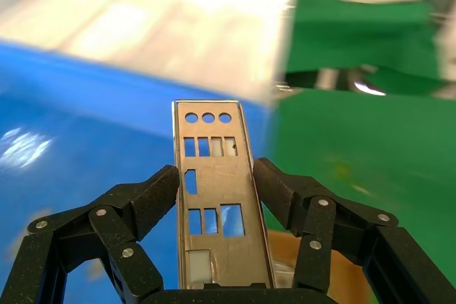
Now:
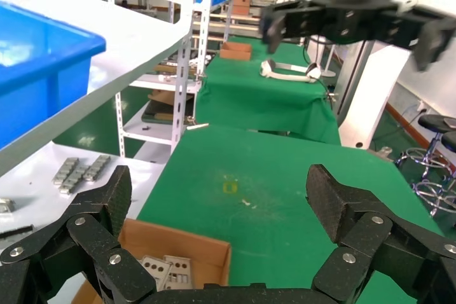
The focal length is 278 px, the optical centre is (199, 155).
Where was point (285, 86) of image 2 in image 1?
[376, 14]
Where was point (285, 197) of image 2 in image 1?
[406, 180]
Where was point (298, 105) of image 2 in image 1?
[392, 36]
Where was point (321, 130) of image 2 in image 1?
[419, 62]
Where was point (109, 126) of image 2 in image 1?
hidden
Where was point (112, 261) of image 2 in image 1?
on the gripper
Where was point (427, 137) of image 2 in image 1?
out of view
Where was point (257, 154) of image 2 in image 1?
[363, 125]
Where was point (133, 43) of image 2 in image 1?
[245, 45]
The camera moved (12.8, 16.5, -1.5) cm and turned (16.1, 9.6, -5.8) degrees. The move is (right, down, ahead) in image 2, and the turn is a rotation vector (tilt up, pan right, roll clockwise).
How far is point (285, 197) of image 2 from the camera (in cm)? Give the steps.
Match in image 1: (406, 180)
Lens distortion: small
With the camera's turn undone = (406, 180) rotated by (-16.1, -9.6, 5.8) degrees = (346, 275)
Parallax in y = 275 - 197 = 78 px
Pixels from centre = 275 - 155 = 120 px
Depth = (focal length * move down - pixels from centre * move ahead) / parallax = (278 * 16.5 - 120 * (-1.5)) / 78 = (4587 - (-180)) / 78 = 4767 / 78 = 61.1 cm
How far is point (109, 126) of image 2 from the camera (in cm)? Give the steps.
Match in image 1: hidden, so can't triangulate
Estimated depth ~ 237.9 cm
